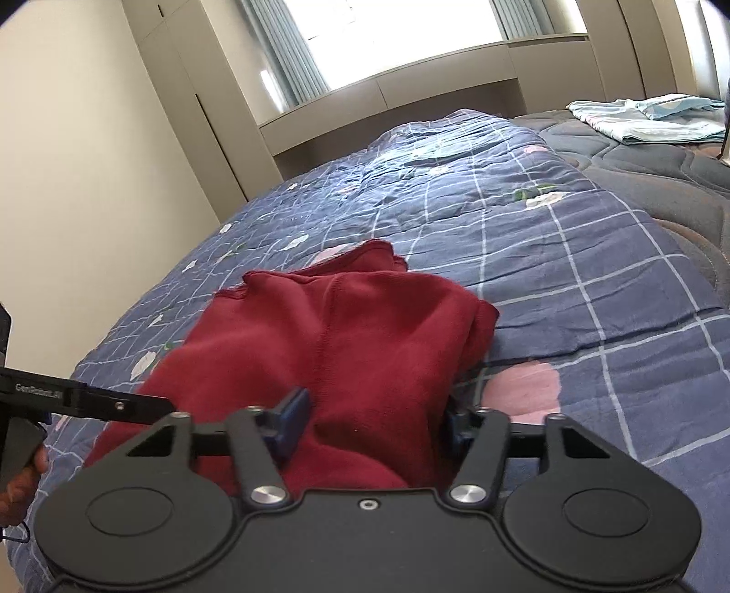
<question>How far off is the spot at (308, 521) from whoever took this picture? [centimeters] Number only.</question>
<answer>4.9</answer>
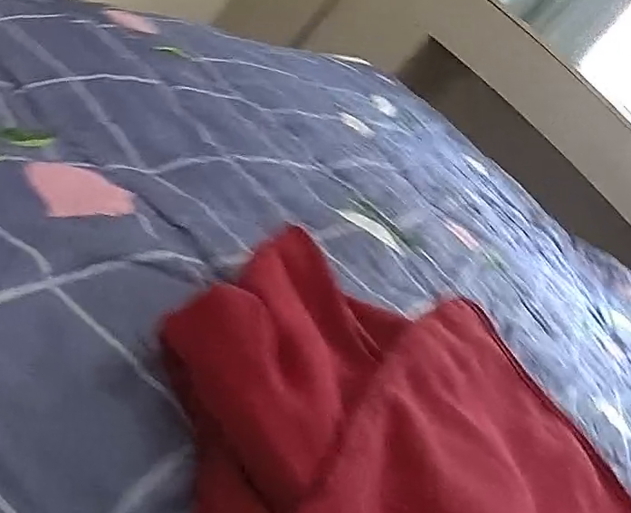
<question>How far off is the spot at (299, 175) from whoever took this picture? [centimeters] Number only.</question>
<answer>44.4</answer>
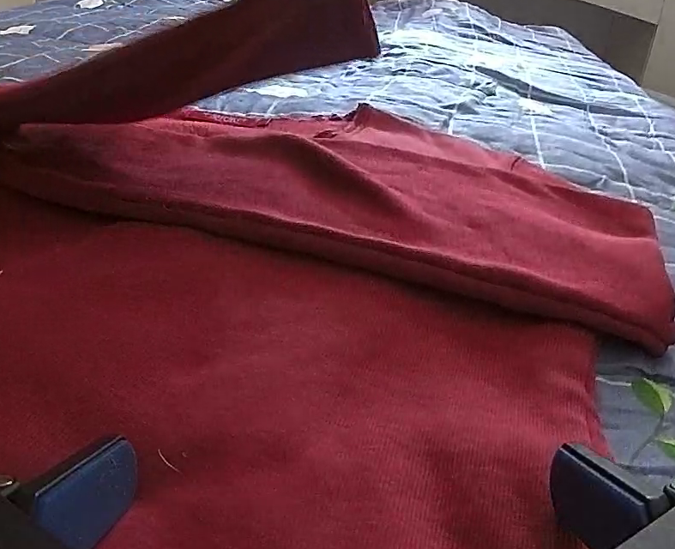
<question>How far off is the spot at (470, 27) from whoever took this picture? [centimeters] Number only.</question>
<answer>106.0</answer>
